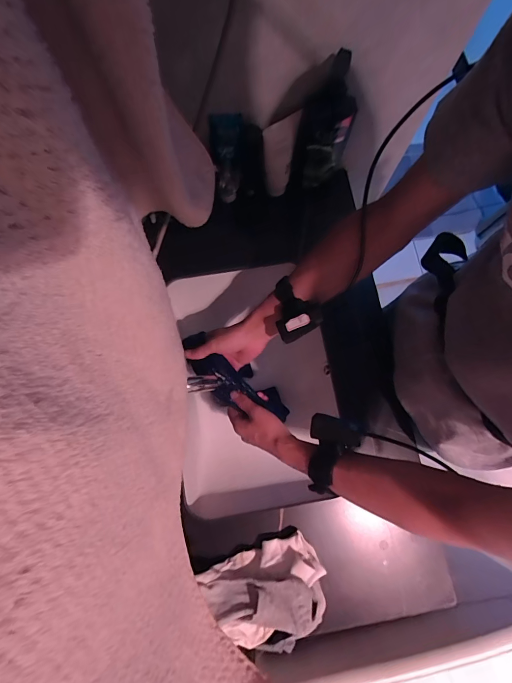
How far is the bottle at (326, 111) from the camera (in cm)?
55.4
